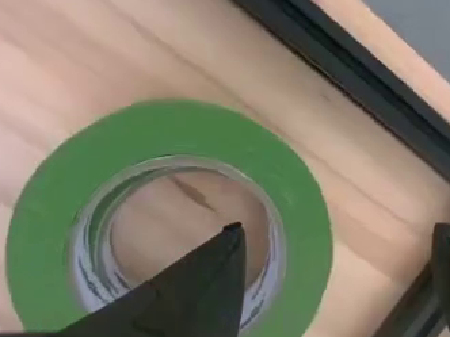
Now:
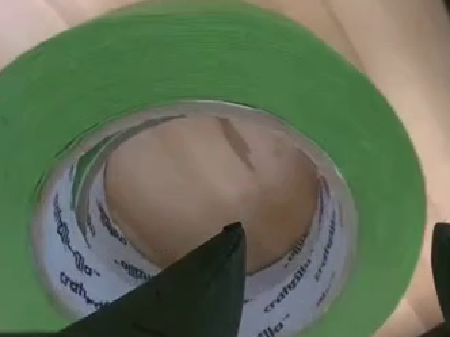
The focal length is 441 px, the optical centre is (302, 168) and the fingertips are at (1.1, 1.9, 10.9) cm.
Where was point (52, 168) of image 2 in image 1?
[70, 236]
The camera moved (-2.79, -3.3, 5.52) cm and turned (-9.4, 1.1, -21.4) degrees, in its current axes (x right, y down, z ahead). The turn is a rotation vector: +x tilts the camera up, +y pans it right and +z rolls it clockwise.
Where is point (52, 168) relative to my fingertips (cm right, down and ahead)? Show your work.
Match in image 1: (70, 236)
Lens distortion: small
With the camera's turn undone = (70, 236) rotated by (9.4, -1.1, 21.4) degrees = (63, 73)
Parallax in y = 73 - 168 = -95 px
Pixels from centre = 73 - 168 = -95 px
Depth = (focal length × move down - pixels from centre × move ahead) / parallax = (441 × (-3.3) - (-95) × 5.52) / (-95) = (-1455.3 - (-524.4)) / (-95) = -930.9 / (-95) = 9.8 cm
Right of the camera = (x - centre x) × depth / focal length = (52 - 302) × 9.8 / 441 = -5.6 cm
Down from the camera = (y - centre y) × depth / focal length = (168 - 168) × 9.8 / 441 = 0.0 cm
From the fingertips = (right, down, depth) - fingertips = (-5.6, 0.0, 9.8) - (1.1, 1.9, 10.9) = (-6.7, -1.9, -1.1) cm
Is that point where the fingertips would close? no
